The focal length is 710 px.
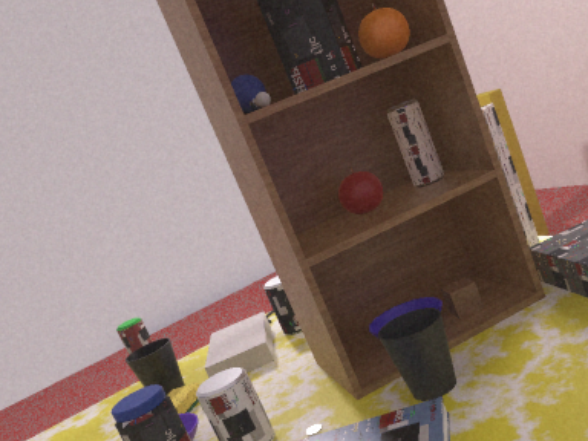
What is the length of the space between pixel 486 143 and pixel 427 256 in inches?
11.08

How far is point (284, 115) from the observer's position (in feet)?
3.798

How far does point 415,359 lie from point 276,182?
0.409 metres

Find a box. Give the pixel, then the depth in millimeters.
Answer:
[305, 22], 988 millimeters

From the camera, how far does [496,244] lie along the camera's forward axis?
1.119 meters

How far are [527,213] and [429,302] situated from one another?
28.4cm

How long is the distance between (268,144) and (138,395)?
1.440 ft

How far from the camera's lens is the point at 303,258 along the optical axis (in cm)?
96.3

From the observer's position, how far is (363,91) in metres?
1.189

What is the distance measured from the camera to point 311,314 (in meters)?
1.038

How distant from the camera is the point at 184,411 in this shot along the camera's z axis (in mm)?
1216

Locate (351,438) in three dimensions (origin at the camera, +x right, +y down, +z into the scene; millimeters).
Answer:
(69, 265, 843)

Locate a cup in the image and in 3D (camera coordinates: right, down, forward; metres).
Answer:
(156, 365), at (-0.252, 0.268, 1.326)

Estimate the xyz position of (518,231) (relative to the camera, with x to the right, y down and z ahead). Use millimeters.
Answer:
(340, 17, 1043)

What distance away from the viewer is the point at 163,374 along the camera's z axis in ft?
4.373

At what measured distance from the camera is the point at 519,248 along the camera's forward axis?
1053 millimetres
